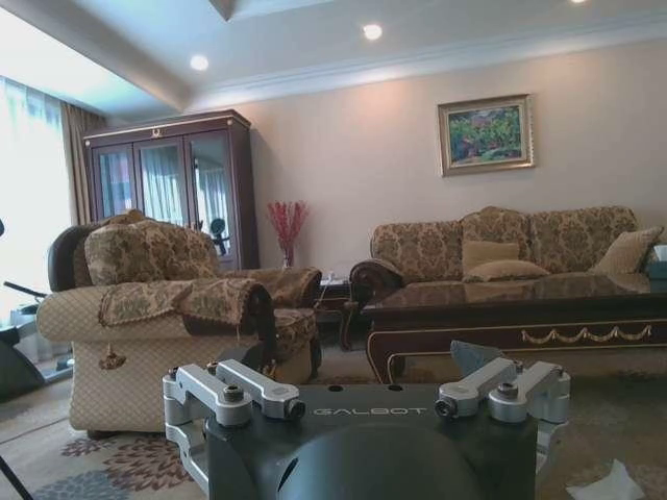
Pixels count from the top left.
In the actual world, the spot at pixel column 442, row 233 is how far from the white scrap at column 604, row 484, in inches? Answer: 93
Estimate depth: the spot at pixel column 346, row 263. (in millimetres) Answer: 3778
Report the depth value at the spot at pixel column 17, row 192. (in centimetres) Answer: 335
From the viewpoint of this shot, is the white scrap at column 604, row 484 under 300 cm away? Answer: yep
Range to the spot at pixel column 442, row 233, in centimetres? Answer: 337
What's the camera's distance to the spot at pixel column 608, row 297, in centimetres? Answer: 149
